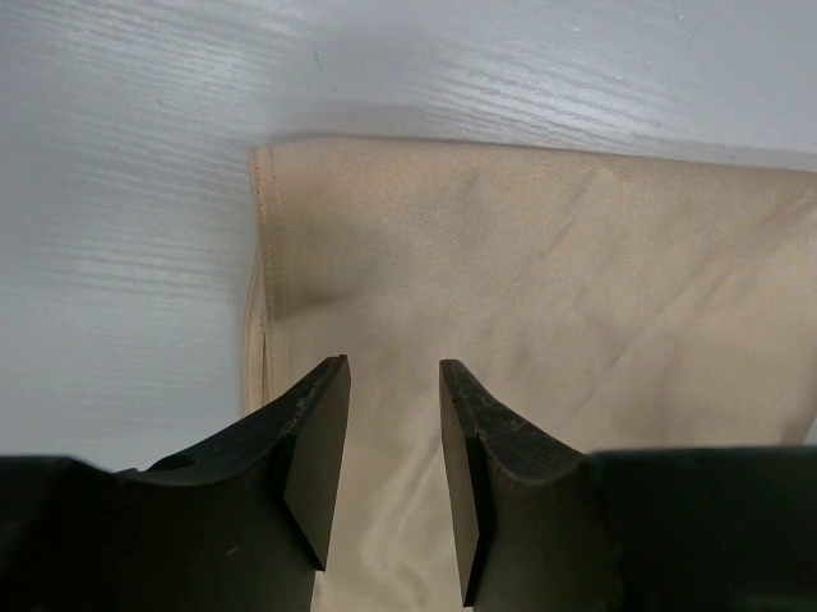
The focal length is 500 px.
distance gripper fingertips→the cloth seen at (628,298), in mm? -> 112 millimeters in a straight line.
